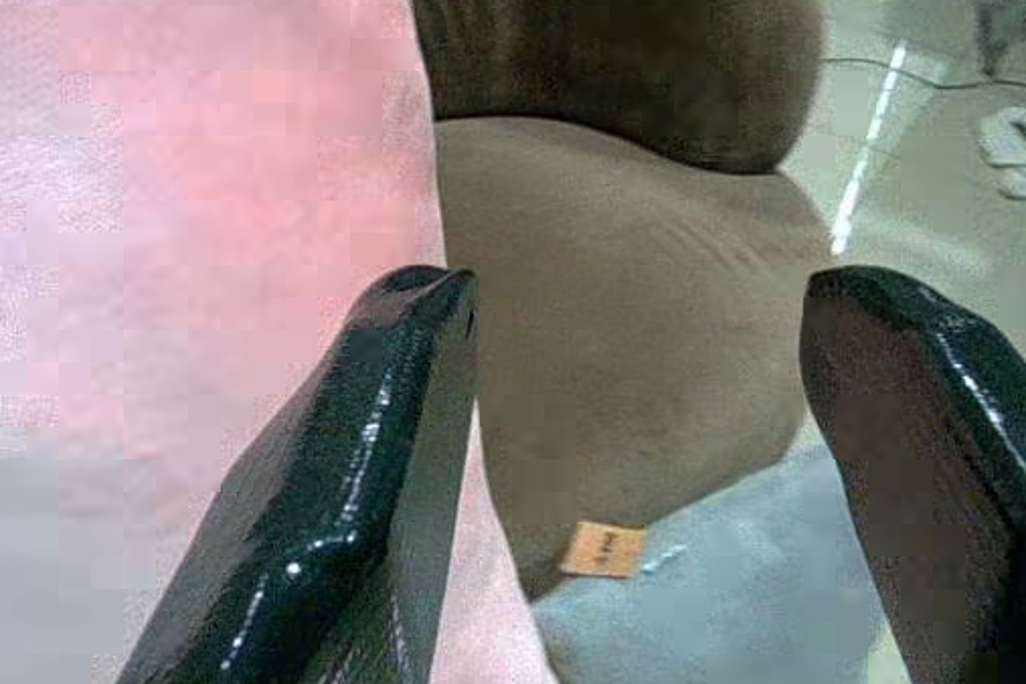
<question>How wide is the small tag near (602,551) from the gripper's point of view?
A) 44 millimeters
B) 90 millimeters</question>
<answer>A)</answer>
<question>How far away from the viewer does the small tag near (602,551) sit?
A) 122 millimeters
B) 510 millimeters
C) 250 millimeters</question>
<answer>B)</answer>
